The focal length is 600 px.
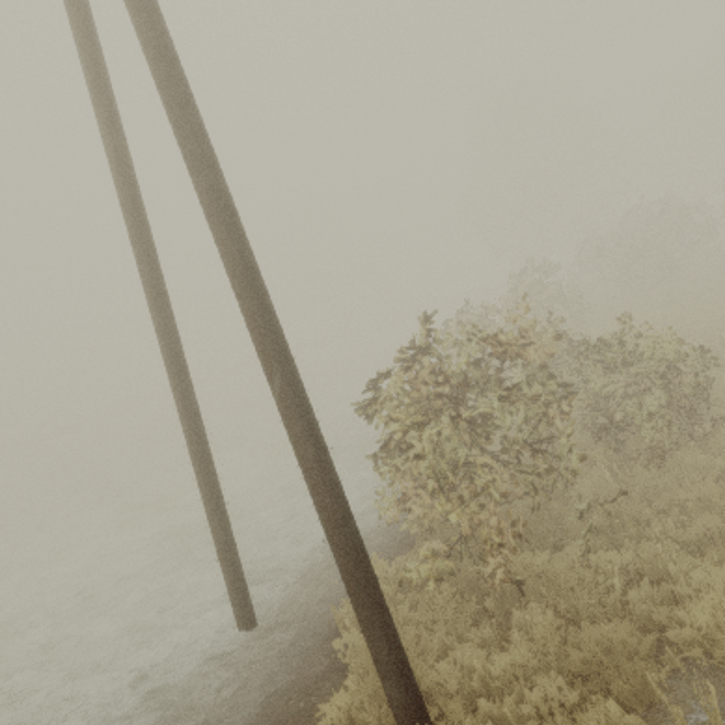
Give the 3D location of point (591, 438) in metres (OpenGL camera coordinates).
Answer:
(3.57, -1.25, -9.74)

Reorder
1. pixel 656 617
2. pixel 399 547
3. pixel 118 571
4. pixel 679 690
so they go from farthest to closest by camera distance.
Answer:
pixel 118 571 → pixel 399 547 → pixel 656 617 → pixel 679 690

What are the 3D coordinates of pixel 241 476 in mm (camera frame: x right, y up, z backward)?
(-3845, -3606, -18198)

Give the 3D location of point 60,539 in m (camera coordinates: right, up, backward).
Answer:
(-9.70, -5.71, -18.01)

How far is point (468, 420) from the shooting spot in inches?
286

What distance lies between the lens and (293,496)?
552 inches

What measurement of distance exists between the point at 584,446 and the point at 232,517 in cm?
829

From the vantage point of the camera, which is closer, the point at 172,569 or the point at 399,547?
the point at 399,547

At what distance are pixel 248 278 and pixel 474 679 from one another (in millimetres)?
4034

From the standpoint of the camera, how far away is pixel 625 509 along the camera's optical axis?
7544 mm

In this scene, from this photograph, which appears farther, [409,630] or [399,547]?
[399,547]

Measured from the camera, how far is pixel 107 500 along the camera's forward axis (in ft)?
72.6

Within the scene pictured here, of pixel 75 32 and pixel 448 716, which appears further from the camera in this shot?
pixel 75 32

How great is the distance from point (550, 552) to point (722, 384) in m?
4.82

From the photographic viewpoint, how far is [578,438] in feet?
32.3

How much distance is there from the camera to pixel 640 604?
5.67 m

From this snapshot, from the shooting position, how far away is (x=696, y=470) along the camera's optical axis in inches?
306

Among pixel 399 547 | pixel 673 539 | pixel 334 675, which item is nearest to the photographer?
pixel 334 675
